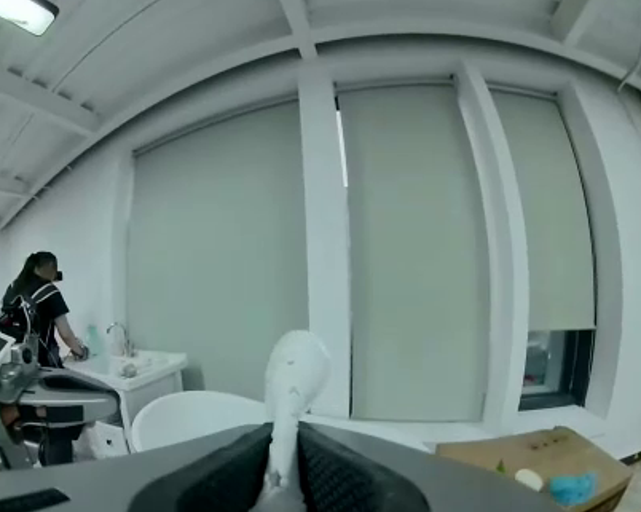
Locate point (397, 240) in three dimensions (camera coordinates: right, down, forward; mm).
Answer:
(412, -91, 1287)

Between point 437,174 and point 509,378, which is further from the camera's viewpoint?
point 437,174

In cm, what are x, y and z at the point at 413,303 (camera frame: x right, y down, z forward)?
(49.6, 24.0, 122.7)

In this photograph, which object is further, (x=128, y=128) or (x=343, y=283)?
(x=128, y=128)

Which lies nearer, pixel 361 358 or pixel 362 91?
pixel 361 358

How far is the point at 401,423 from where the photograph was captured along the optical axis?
111.3cm

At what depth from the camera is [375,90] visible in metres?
1.43

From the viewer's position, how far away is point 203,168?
1.48m

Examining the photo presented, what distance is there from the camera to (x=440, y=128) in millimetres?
1336

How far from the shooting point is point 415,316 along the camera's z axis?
1.22 metres

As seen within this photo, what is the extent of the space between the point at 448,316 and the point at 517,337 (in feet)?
1.18

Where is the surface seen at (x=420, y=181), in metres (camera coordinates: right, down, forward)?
(0.549, -0.423, 1.313)

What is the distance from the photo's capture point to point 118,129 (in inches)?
60.09

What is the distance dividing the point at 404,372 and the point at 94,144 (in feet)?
9.73

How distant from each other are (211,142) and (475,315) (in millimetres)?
1916

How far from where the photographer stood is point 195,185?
1.47 m

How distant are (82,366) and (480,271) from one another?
2225mm

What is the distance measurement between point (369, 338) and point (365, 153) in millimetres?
1035

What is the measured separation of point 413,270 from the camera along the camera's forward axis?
4.110 feet

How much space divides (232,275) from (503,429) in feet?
5.61

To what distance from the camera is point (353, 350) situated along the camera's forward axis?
48.34 inches
